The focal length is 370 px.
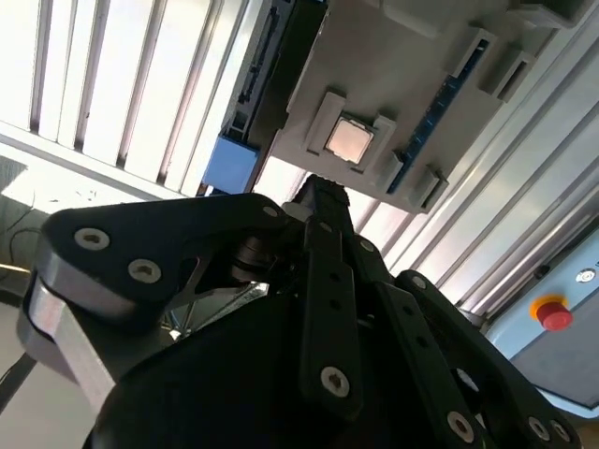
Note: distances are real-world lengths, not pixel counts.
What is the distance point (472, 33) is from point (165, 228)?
0.28 metres

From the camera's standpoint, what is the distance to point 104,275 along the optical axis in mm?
67

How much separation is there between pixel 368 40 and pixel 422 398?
0.904ft

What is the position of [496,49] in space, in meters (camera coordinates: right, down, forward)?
(0.151, -0.132, 0.279)

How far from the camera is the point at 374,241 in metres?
0.39

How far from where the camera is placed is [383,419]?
7.1 cm

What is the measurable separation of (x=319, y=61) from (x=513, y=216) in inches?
9.72

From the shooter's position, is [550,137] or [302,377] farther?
[550,137]

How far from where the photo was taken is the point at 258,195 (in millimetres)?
116

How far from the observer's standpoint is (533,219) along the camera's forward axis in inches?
14.64

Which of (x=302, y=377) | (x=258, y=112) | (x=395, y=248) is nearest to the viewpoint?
(x=302, y=377)

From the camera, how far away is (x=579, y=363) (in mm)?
435

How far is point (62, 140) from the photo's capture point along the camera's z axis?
0.34 m

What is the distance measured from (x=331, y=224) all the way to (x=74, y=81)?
30.2 cm

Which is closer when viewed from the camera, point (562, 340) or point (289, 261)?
point (289, 261)

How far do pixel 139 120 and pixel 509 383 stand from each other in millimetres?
336

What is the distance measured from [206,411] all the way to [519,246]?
41.5 cm

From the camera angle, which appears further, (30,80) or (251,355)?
(30,80)

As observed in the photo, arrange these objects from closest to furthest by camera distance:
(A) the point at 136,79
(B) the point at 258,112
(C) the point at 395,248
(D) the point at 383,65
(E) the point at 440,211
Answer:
(B) the point at 258,112, (D) the point at 383,65, (A) the point at 136,79, (E) the point at 440,211, (C) the point at 395,248

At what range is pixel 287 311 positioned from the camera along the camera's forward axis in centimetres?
8.6

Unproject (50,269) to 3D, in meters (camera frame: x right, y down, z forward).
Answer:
(-0.046, 0.009, 0.068)

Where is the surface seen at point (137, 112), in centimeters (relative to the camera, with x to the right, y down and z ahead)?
(-14.3, -9.8, 32.8)

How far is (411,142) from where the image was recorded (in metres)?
0.32
